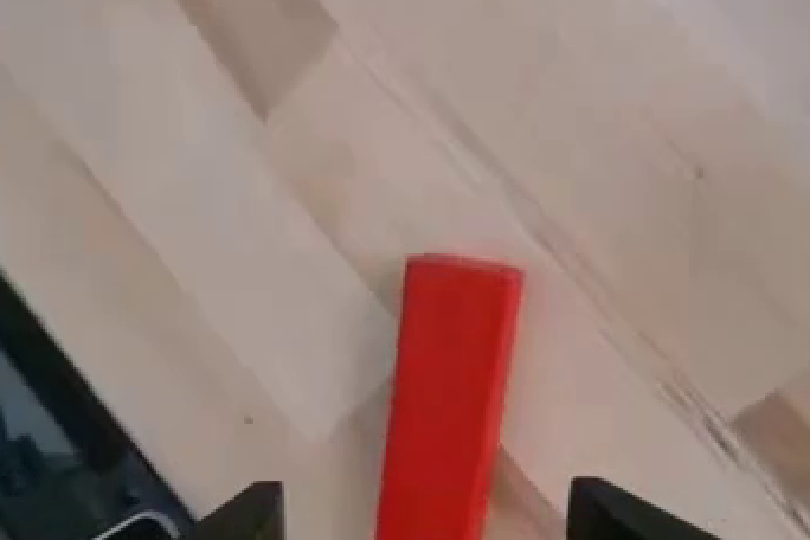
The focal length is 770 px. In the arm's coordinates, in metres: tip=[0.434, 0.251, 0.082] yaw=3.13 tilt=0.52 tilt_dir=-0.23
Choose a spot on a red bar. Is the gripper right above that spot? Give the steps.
Red bar: at (448, 415)
Where the gripper would land: (576, 387)
Gap right in the picture ≈ -0.026 m
Gap up in the picture ≈ -0.007 m
Picture right, in the arm's axes = (cos(yaw), sin(yaw)) = (cos(3.13), sin(3.13)) = (-1.000, 0.012)
Picture up, in the arm's axes = (-sin(yaw), cos(yaw)) = (-0.012, -1.000)
Move = gap right * picture right + gap up * picture up = -0.026 * (-1.000, 0.012) + (-0.007) * (-0.012, -1.000) = (0.026, 0.007) m
New position = tip + move = (0.434, 0.251) + (0.026, 0.007) = (0.460, 0.258) m
Length of the move = sqrt(0.026^2 + 0.007^2) = 0.027 m
Lined up (within 0.02 m)? 0.027 >= 0.02, so no
